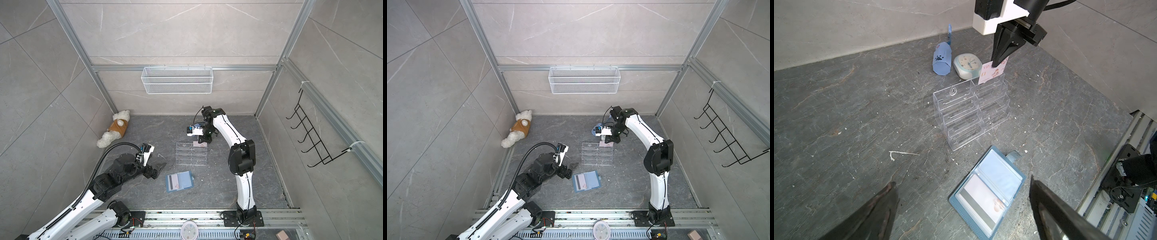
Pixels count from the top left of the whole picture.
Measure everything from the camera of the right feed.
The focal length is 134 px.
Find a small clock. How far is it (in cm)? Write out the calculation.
Location: (968, 66)
Edge pixels: (954, 68), (982, 63)
Apparent size = √((982 - 954)² + (68 - 63)²) = 28 px
Physical size ≈ 9.9 cm
Distance from the camera = focal length × physical size / apparent size = 134 × 9.9 / 28 = 47.4 cm
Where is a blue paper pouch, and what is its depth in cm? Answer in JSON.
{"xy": [941, 60], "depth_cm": 41.1}
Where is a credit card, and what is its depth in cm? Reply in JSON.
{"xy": [991, 72], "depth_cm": 32.7}
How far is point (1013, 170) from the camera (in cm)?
32.2
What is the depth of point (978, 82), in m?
0.326
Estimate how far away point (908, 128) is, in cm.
34.5
